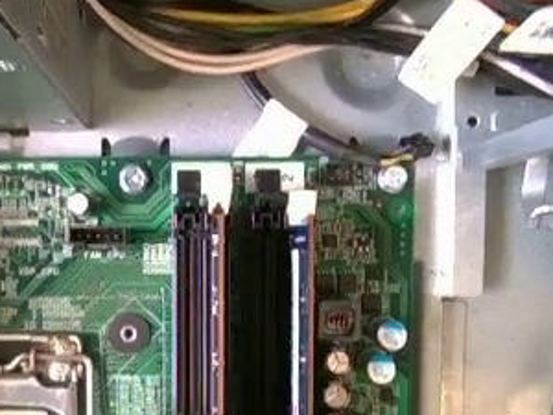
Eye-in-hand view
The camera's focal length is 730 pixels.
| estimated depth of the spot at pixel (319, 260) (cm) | 20.9 |
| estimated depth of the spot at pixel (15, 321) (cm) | 19.7 |
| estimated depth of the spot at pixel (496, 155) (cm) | 19.4 |
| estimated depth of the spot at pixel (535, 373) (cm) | 23.4 |
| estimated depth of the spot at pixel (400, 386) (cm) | 21.0 |
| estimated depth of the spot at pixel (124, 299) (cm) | 20.2 |
